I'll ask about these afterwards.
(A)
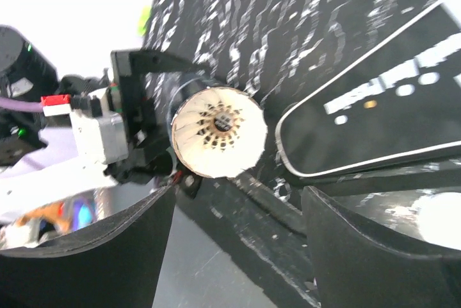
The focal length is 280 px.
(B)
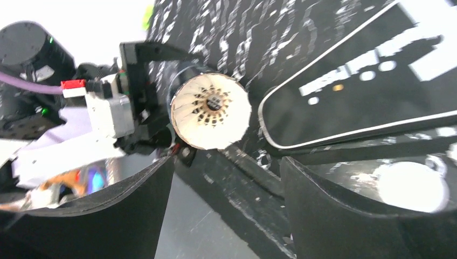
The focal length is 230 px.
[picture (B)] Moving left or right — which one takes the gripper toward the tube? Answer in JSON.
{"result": "left"}
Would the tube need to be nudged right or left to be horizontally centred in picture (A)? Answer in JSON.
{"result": "right"}
